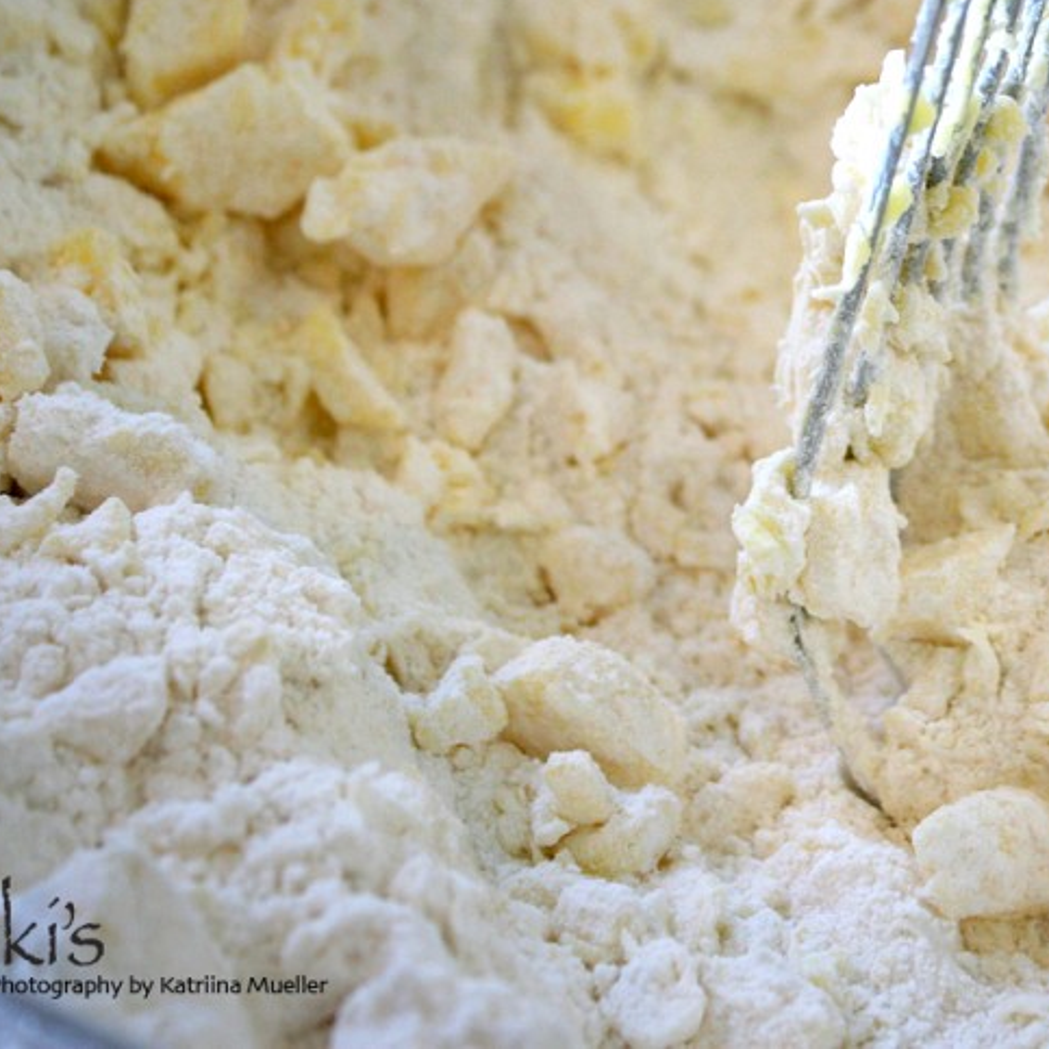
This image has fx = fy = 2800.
What's the depth of the yellow butter chunk at column 235, row 144 in this frame?

I'd estimate 263 mm.

Need the camera-distance difference: the spot at column 607, row 513 minus the spot at column 861, row 279.

Approximately 38 mm.

Can you tell how far the spot at column 74, row 29 is from the camera?

Roughly 266 mm from the viewpoint.

How far is the yellow butter chunk at column 235, row 144 away from the spot at column 166, row 235?

Around 11 mm, point to point.

